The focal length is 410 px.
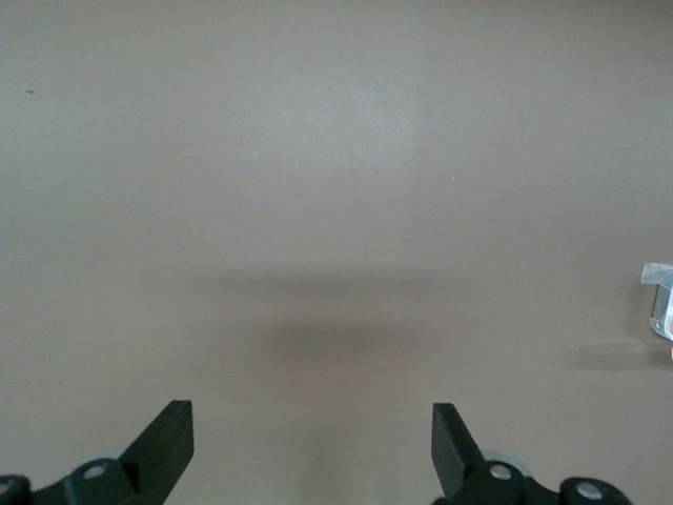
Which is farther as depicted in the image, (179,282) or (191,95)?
(179,282)

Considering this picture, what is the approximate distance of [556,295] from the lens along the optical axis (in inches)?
23.32

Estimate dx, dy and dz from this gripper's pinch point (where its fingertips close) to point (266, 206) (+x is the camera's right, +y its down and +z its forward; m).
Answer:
(-0.093, -0.133, 0.411)

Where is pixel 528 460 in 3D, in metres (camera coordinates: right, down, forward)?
(0.295, 0.318, 0.633)

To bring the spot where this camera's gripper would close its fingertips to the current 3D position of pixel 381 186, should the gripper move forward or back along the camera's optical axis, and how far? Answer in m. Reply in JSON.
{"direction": "forward", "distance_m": 0.405}

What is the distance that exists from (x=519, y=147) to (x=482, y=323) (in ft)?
0.836

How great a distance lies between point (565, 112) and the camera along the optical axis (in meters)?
0.552

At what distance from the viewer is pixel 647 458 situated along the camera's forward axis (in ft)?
2.071

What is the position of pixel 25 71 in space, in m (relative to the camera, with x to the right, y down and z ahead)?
(-0.426, -0.252, 0.549)

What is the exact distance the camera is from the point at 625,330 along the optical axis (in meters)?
0.600

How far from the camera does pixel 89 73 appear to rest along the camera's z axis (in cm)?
54.9

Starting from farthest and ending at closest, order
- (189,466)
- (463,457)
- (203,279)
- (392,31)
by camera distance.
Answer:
(189,466), (203,279), (392,31), (463,457)

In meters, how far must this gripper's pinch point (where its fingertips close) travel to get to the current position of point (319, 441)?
0.518

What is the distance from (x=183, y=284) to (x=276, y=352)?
6.65 inches

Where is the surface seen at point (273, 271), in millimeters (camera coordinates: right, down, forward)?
(-95, 22, 589)

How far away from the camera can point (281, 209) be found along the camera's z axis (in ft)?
1.889

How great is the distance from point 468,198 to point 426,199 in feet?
0.194

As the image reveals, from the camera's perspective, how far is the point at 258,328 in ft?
1.978

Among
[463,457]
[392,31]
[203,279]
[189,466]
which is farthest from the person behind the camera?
[189,466]

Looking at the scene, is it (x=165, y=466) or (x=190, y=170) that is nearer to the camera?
(x=165, y=466)

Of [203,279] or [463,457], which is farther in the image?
[203,279]

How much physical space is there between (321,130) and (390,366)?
0.356 m

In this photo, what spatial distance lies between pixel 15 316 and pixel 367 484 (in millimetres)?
595

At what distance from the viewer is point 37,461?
2.093ft

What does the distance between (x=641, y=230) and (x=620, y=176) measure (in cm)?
8.6

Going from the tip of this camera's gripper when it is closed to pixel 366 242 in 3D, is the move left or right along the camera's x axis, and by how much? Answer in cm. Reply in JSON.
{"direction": "right", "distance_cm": 4.8}

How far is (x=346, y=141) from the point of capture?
22.07 inches
